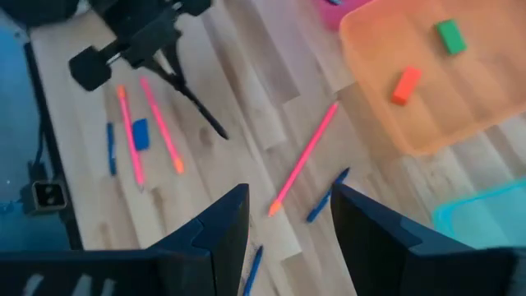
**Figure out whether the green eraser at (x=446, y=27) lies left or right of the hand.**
right

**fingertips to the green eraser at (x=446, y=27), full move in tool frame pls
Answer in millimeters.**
right 224 mm, up 83 mm and forward 284 mm

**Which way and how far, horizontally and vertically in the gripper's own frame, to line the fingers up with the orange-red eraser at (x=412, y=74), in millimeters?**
right 178 mm and up 25 mm

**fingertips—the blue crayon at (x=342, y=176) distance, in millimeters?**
257 mm

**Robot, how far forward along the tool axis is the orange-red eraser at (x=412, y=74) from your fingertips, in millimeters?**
263 mm

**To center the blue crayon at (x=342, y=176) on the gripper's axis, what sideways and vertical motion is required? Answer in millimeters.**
right 87 mm and down 101 mm

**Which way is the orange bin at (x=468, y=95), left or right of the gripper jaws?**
right

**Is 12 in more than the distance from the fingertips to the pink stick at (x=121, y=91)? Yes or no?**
no

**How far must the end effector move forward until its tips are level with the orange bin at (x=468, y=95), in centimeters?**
24.2 cm

